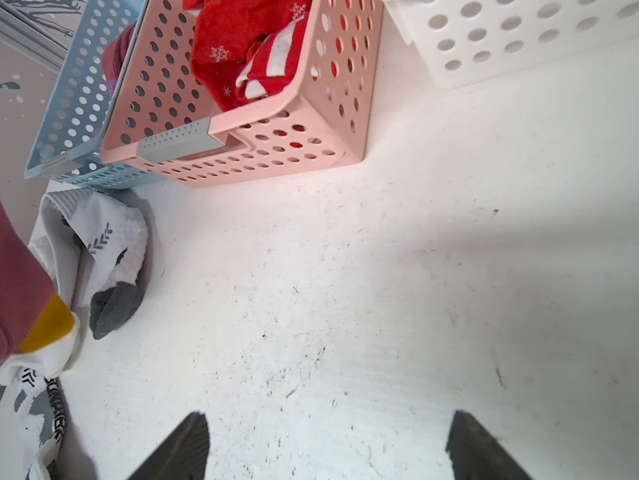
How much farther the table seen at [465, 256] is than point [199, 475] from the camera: 8.0 cm.
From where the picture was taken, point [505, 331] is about 15.4 cm away.
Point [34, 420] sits 36.3 cm from the camera.
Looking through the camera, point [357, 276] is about 20.6 cm away.
